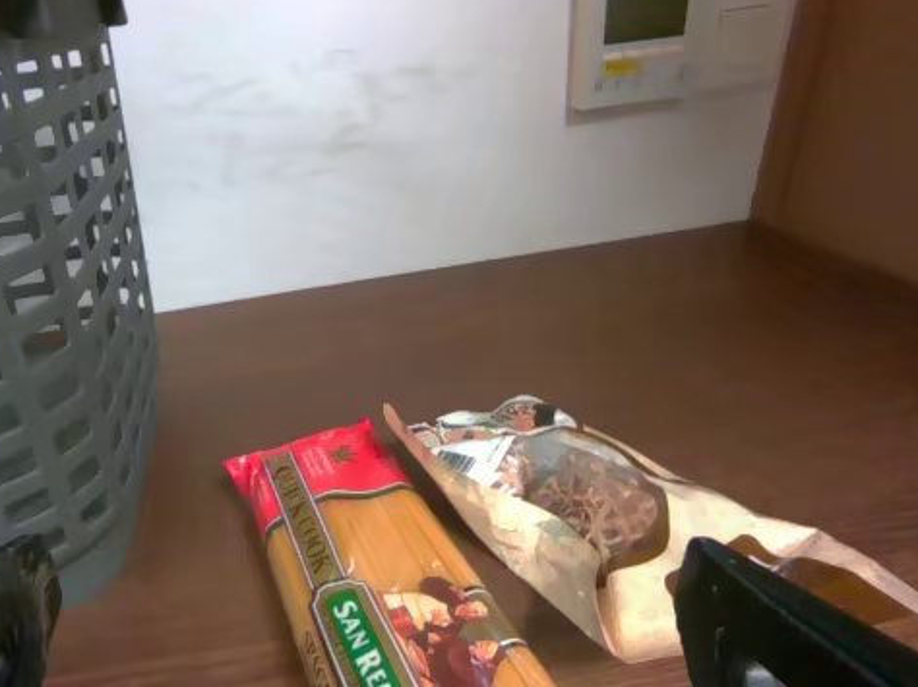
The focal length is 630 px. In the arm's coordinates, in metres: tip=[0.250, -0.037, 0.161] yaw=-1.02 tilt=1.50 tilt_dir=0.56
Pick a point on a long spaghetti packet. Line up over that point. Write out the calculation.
Long spaghetti packet: pixel (374, 569)
Spot straight below the gripper: below the picture
Error right in the picture ≈ -0.012 m
Error up in the picture ≈ 0.126 m
Picture right, in the arm's axes = (cos(yaw), sin(yaw)) = (cos(-1.02), sin(-1.02)) = (0.523, -0.852)
Picture up, in the arm's axes = (-sin(yaw), cos(yaw)) = (0.852, 0.523)
Move = error right * picture right + error up * picture up = -0.012 * (0.523, -0.852) + 0.126 * (0.852, 0.523) = (0.101, 0.076) m
Goal = tip + move = (0.250, -0.037) + (0.101, 0.076) = (0.351, 0.039) m
Length of the move = sqrt(0.101^2 + 0.076^2) = 0.126 m
Lined up to begin with (within 0.02 m)? 0.126 >= 0.02, so no
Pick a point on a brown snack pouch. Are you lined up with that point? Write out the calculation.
Brown snack pouch: pixel (587, 504)
Spot straight below the gripper: below the picture
Error right in the picture ≈ 0.088 m
Error up in the picture ≈ 0.153 m
Picture right, in the arm's axes = (cos(yaw), sin(yaw)) = (cos(-1.02), sin(-1.02)) = (0.523, -0.852)
Picture up, in the arm's axes = (-sin(yaw), cos(yaw)) = (0.852, 0.523)
Move = error right * picture right + error up * picture up = 0.088 * (0.523, -0.852) + 0.153 * (0.852, 0.523) = (0.176, 0.005) m
Goal = tip + move = (0.250, -0.037) + (0.176, 0.005) = (0.426, -0.032) m
Length of the move = sqrt(0.176^2 + 0.005^2) = 0.176 m
Lined up (within 0.02 m)? 0.176 >= 0.02, so no
